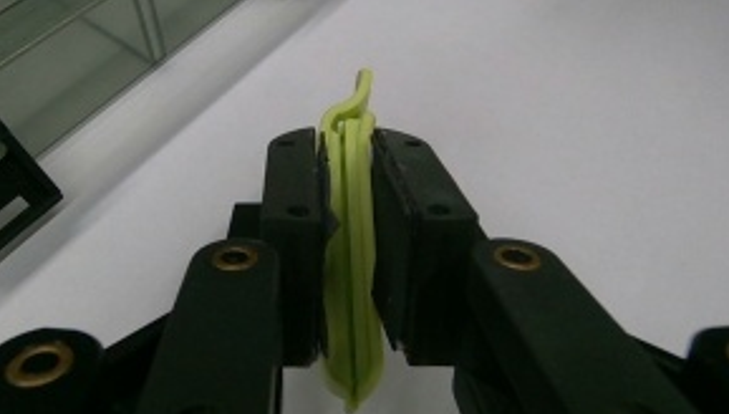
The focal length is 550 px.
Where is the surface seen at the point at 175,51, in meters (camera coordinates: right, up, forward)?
(-0.055, 0.045, 0.152)

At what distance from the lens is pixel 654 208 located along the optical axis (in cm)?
14.3

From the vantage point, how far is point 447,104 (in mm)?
153

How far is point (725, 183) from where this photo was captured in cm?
14.9

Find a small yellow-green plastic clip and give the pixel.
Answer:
(351, 253)

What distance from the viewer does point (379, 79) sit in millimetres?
155

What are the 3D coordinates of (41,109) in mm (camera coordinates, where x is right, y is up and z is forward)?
(-77, 23, 121)

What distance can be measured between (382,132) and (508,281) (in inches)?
1.59

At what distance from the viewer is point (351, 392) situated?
0.285 feet

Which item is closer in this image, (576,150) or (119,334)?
(119,334)

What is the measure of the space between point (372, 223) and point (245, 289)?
0.035 meters

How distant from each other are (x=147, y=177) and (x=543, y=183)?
0.327ft

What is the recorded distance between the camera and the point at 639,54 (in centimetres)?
17.0

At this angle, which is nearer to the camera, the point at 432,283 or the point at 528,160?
the point at 432,283

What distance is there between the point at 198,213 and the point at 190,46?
0.185ft

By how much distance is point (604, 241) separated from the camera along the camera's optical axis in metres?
0.137

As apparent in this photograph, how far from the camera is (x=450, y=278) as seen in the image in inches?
3.14

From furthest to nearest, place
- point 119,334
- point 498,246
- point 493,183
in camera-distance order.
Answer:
point 493,183 > point 119,334 > point 498,246
